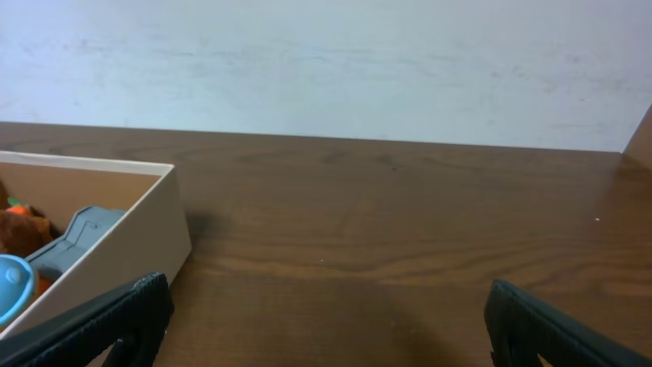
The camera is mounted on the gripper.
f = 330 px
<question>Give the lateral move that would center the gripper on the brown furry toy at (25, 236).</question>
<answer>0.253 m left.</answer>
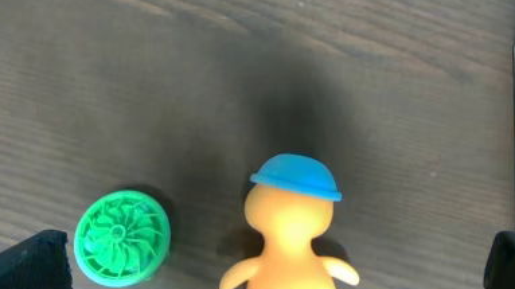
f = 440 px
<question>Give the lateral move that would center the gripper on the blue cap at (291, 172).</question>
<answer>0.011 m right.</answer>
